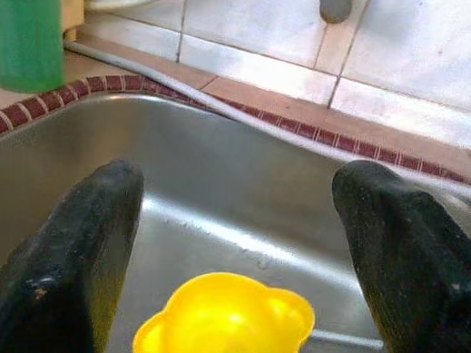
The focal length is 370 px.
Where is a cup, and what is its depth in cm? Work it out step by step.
Position in the image: (224, 336)
Edges: (141, 326), (314, 326)
Size in pixels = 314 - 141 = 173 px
Actual size ≈ 13.4 cm
Distance = focal length * actual size / size in pixels = 370 * 13.4 / 173 = 28.7 cm
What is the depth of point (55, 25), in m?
0.306
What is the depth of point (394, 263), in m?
0.072
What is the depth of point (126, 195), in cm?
8.3
